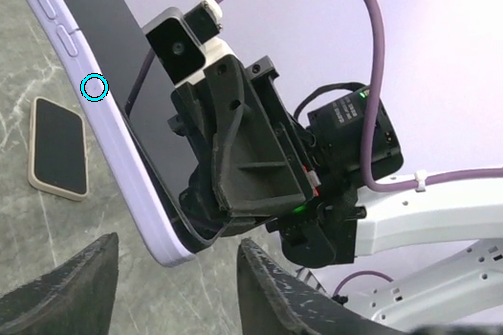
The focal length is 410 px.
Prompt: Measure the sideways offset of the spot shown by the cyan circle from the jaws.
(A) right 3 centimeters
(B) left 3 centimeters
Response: (B) left 3 centimeters

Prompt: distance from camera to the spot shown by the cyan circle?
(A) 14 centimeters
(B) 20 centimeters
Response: (A) 14 centimeters

